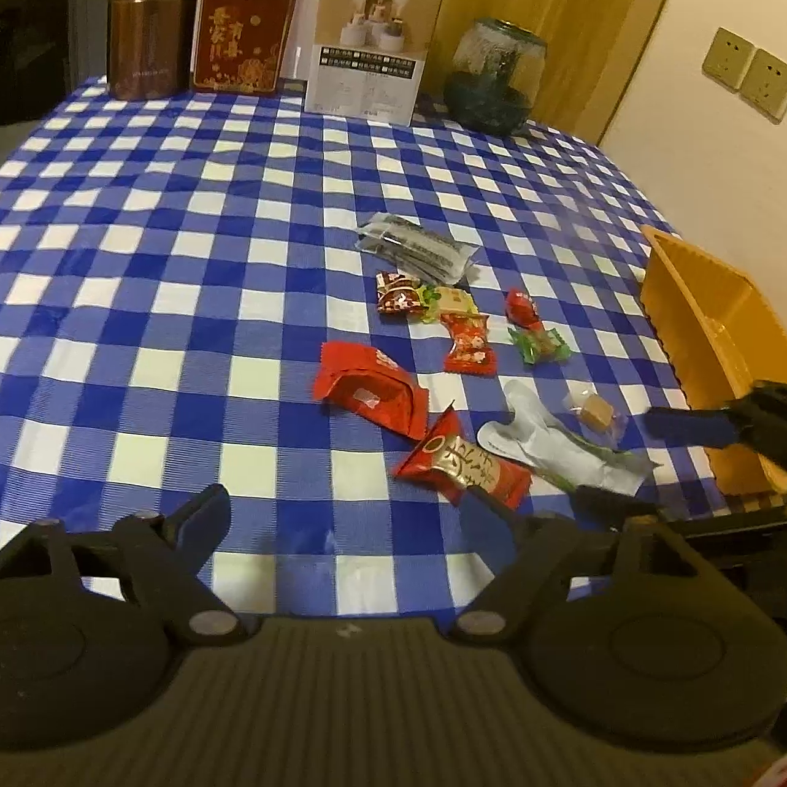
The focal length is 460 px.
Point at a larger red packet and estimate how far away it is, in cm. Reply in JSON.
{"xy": [358, 378], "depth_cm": 23.9}
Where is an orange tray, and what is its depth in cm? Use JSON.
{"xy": [709, 359], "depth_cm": 27.4}
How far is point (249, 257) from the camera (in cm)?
31.4
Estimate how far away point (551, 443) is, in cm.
23.9
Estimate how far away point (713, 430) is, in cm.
16.9
